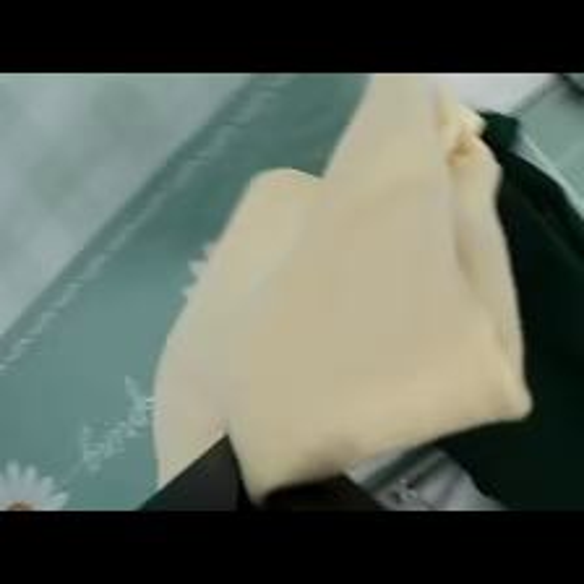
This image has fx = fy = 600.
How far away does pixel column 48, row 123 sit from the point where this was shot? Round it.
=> 19 inches.
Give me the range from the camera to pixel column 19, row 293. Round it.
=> It's roughly 21 inches from the lens.
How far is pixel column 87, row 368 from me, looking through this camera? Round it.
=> Around 21 inches.
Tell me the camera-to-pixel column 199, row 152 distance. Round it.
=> 19 inches.
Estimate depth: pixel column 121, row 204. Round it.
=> It's about 20 inches away.
